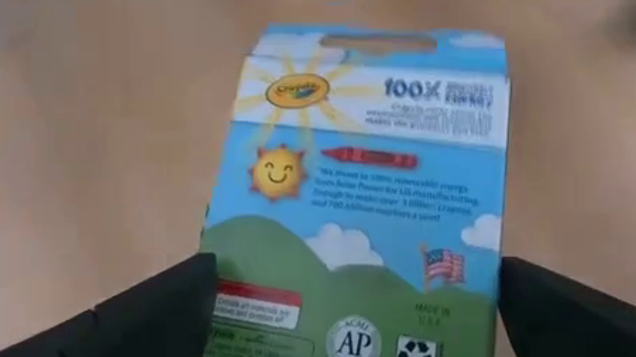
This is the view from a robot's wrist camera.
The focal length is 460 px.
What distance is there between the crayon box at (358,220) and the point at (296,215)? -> 0.015 m.
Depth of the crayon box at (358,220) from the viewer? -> 0.106 m.
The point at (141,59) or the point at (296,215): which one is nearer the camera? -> The point at (296,215).
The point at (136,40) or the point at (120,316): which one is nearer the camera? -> The point at (120,316).
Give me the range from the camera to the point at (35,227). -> 0.150 m.
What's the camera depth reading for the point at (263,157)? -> 0.116 m.
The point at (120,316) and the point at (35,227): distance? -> 0.101 m.
